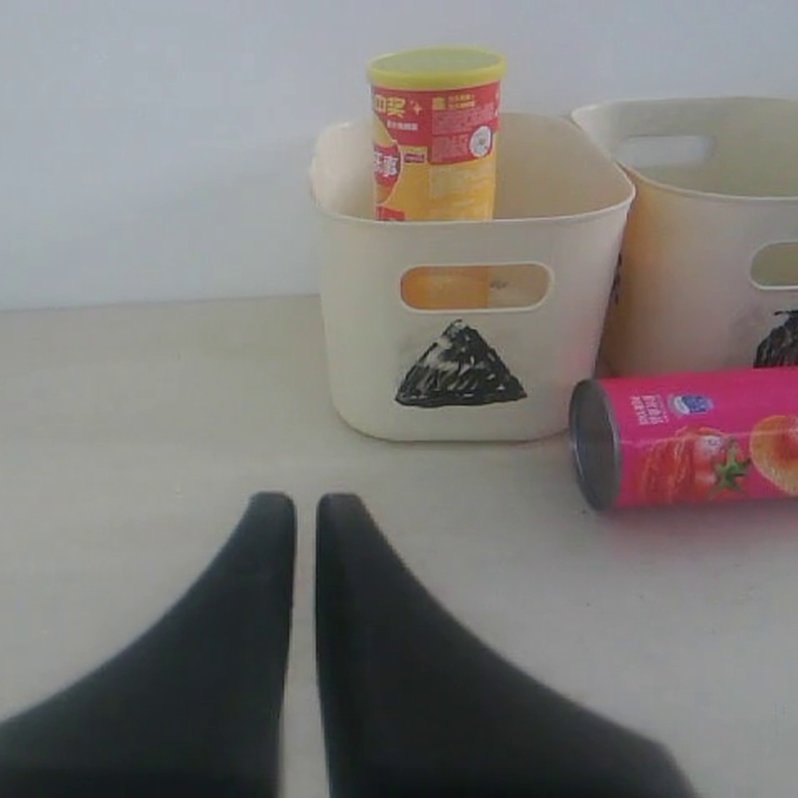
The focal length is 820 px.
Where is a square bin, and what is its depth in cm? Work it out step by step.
Position in the image: (489, 369)
Opposite edges: (321, 288), (613, 271)
Size in pixels = sqrt((613 - 321)^2 + (288 - 271)^2) = 292 px
True size: about 15.9 cm
Distance from the camera = focal length * true size / size in pixels = 820 * 15.9 / 292 = 44.7 cm
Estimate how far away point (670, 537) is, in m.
0.412
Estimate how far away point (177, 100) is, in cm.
61.2
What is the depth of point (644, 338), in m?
0.496
